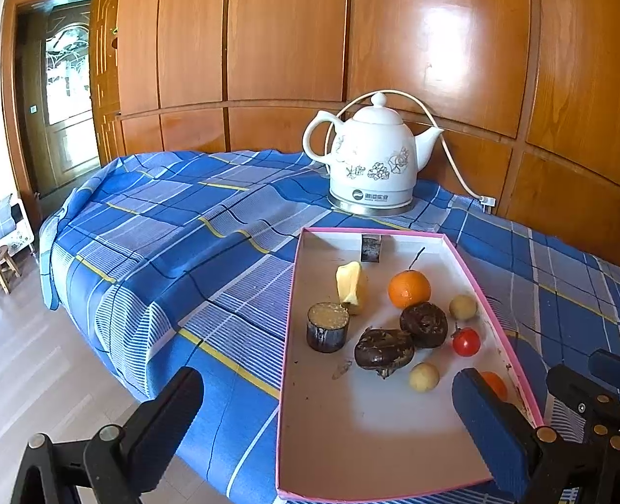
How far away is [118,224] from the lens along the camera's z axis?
470 mm

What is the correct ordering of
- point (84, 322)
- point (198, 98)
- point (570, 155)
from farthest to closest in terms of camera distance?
point (198, 98) > point (570, 155) > point (84, 322)

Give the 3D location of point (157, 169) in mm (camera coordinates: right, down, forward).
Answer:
(-412, -231, 717)

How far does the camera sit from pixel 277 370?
8.95 inches

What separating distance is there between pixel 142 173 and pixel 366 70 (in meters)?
0.608

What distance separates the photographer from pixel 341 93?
0.607m

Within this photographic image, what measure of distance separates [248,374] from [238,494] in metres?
0.098

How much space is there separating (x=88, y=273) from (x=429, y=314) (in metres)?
0.444

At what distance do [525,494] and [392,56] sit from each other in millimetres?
668

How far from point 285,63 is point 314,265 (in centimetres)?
56.7

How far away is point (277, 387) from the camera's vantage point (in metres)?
0.215

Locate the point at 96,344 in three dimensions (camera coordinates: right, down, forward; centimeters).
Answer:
(-29.5, 11.6, 31.7)

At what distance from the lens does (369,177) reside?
442 millimetres

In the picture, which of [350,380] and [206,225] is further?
[206,225]

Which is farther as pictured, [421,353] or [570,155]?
[570,155]

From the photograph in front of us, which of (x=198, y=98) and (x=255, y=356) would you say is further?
(x=198, y=98)

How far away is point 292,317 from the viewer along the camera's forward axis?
25.5 cm

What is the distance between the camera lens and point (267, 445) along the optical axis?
178 mm

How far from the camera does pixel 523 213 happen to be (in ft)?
1.649

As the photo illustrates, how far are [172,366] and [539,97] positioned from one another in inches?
27.35

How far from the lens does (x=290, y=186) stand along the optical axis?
1.777 feet

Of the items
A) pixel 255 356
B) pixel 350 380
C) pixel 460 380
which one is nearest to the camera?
pixel 460 380

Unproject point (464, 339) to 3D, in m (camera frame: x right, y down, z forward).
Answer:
(0.131, 0.072, 0.222)
